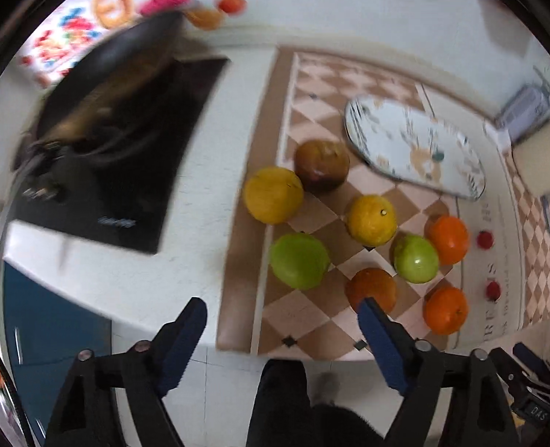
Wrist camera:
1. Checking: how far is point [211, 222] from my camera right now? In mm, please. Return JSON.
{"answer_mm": 268}
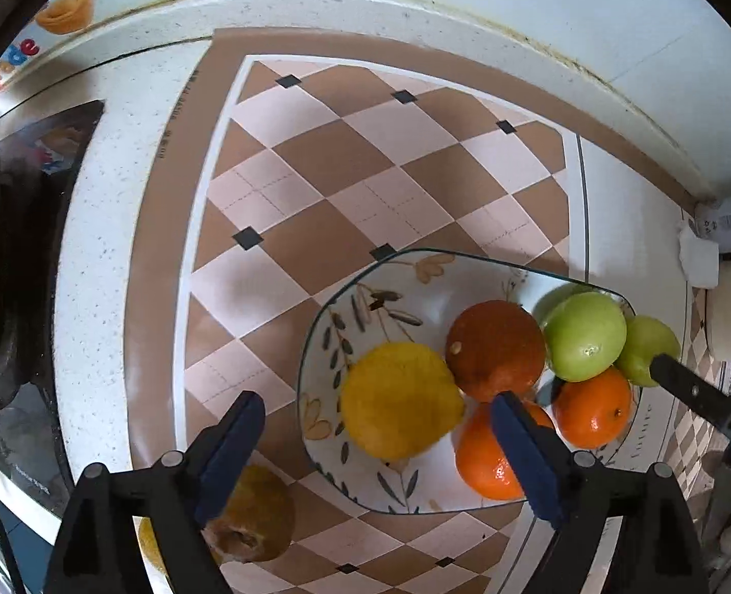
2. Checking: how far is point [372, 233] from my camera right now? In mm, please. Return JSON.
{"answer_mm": 189}
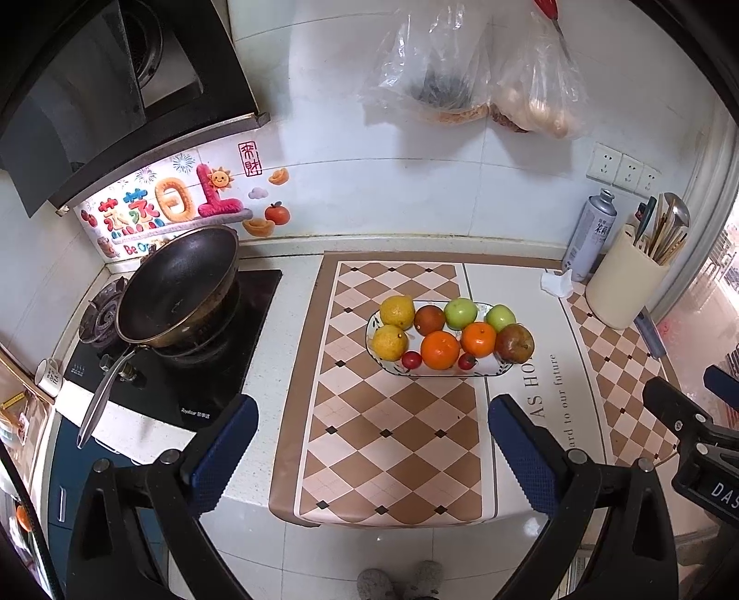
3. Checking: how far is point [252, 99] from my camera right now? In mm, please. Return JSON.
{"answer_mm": 326}
